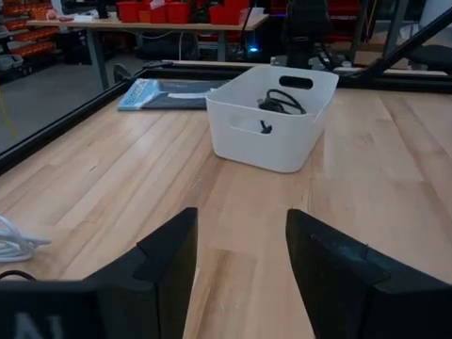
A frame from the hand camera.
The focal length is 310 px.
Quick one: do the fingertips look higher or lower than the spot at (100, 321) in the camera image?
higher

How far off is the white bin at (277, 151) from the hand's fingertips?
0.271 m

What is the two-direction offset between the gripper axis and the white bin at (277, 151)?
right by 0.058 m, then down by 0.046 m

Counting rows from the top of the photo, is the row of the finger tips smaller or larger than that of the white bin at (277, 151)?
larger

